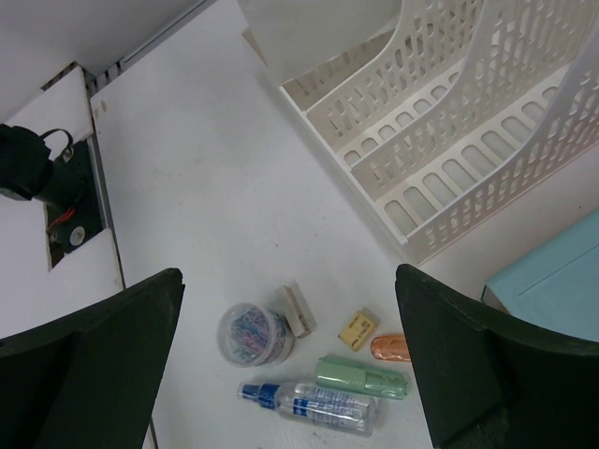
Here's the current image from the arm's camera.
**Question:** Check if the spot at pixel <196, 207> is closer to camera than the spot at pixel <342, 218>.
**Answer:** no

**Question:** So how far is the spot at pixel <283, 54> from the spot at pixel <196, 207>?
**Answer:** 233 mm

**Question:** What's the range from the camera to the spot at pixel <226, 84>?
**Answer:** 543 mm

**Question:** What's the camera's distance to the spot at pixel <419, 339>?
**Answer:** 120 mm

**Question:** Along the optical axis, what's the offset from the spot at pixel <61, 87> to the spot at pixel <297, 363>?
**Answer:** -346 mm

